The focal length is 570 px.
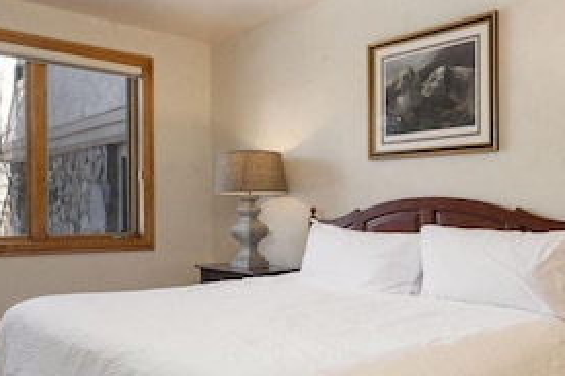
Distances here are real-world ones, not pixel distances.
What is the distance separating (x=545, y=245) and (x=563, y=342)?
1.56 feet

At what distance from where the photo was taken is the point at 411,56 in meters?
3.60

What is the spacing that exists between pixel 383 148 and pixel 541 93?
1026mm

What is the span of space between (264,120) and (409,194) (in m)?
1.53

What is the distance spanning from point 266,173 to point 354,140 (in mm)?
699

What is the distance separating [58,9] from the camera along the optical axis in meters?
4.29

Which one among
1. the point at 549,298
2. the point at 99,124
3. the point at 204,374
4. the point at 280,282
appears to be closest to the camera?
the point at 204,374

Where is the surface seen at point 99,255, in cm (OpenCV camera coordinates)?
(-145, 55, 449)

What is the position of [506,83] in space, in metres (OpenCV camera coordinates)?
(1.21, -0.56, 3.18)

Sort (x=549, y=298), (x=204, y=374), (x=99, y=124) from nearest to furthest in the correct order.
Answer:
(x=204, y=374), (x=549, y=298), (x=99, y=124)

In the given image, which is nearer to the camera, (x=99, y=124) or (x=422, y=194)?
(x=422, y=194)

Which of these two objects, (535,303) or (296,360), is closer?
(296,360)

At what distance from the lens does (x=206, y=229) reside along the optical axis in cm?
513

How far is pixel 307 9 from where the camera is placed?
4.33m

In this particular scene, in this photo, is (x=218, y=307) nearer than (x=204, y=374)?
No

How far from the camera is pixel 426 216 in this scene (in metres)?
3.41

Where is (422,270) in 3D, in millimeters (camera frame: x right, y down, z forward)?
(737, 442, 3036)

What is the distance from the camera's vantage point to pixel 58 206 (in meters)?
4.39

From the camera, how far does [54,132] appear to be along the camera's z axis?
4.37 meters

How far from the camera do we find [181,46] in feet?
16.5

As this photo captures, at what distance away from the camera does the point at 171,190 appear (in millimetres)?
4913

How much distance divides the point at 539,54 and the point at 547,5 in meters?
0.25

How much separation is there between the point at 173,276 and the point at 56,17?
223 centimetres
